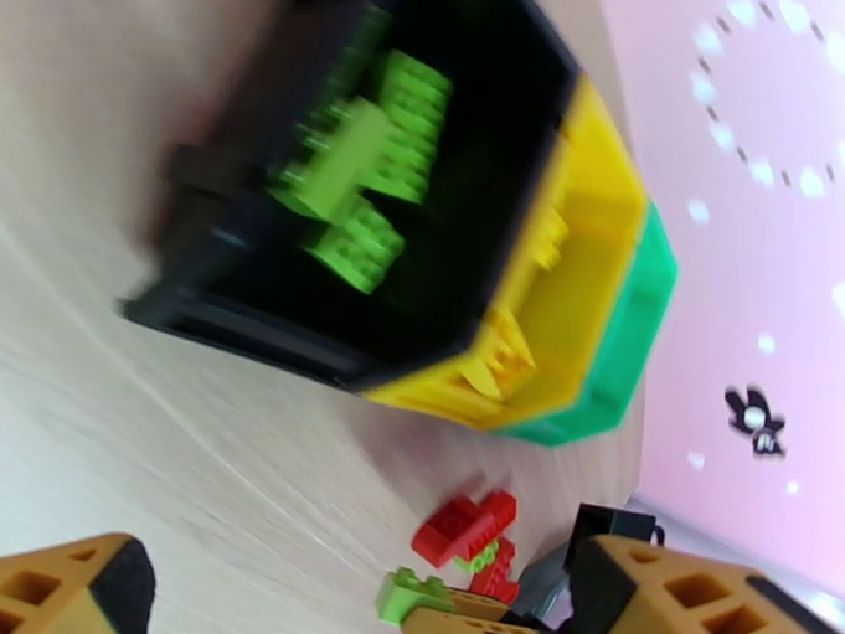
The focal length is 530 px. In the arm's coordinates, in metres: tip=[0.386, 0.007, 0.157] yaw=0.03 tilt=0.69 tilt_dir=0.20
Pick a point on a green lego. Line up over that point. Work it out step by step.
Green lego: pixel (403, 592)
Going straight down, the gripper lands at: (130, 330)
Gap right in the picture ≈ 0.073 m
Gap up in the picture ≈ -0.123 m
Picture right, in the arm's axes = (cos(yaw), sin(yaw)) = (cos(0.03), sin(0.03)) = (1.000, 0.030)
Picture up, in the arm's axes = (-sin(yaw), cos(yaw)) = (-0.030, 1.000)
Move = gap right · picture right + gap up · picture up = 0.073 · (1.000, 0.030) + (-0.123) · (-0.030, 1.000) = (0.077, -0.121) m
New position = tip + move = (0.386, 0.007) + (0.077, -0.121) = (0.463, -0.114) m
Length of the move = √(0.077² + (-0.121)²) = 0.143 m
Lined up before moving (within 0.02 m)? 0.143 ≥ 0.02, so no
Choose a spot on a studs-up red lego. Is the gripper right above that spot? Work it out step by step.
Studs-up red lego: pixel (462, 529)
Going straight down, the gripper lands at: (130, 330)
Gap right in the picture ≈ 0.199 m
Gap up in the picture ≈ -0.207 m
Picture right, in the arm's axes = (cos(yaw), sin(yaw)) = (cos(0.03), sin(0.03)) = (1.000, 0.030)
Picture up, in the arm's axes = (-sin(yaw), cos(yaw)) = (-0.030, 1.000)
Move = gap right · picture right + gap up · picture up = 0.199 · (1.000, 0.030) + (-0.207) · (-0.030, 1.000) = (0.205, -0.201) m
New position = tip + move = (0.386, 0.007) + (0.205, -0.201) = (0.591, -0.194) m
Length of the move = √(0.205² + (-0.201)²) = 0.287 m
Lined up (within 0.02 m)? 0.287 ≥ 0.02, so no
